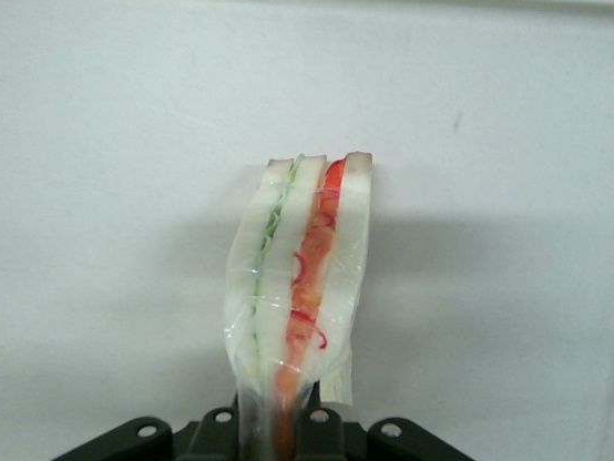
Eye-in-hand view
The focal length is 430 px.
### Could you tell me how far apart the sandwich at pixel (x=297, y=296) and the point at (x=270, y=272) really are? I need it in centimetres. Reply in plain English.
The distance separating the sandwich at pixel (x=297, y=296) and the point at (x=270, y=272) is roughly 1.3 cm.

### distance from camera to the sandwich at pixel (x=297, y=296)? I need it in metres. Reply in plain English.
The sandwich at pixel (x=297, y=296) has a depth from the camera of 0.144 m.

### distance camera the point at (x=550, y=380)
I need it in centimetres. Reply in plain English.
The camera is separated from the point at (x=550, y=380) by 23.0 cm.

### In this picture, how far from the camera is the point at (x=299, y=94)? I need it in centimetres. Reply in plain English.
The estimated depth of the point at (x=299, y=94) from the camera is 20.2 cm.

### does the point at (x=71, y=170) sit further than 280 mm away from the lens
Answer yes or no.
No

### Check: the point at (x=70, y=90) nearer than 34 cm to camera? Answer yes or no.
Yes

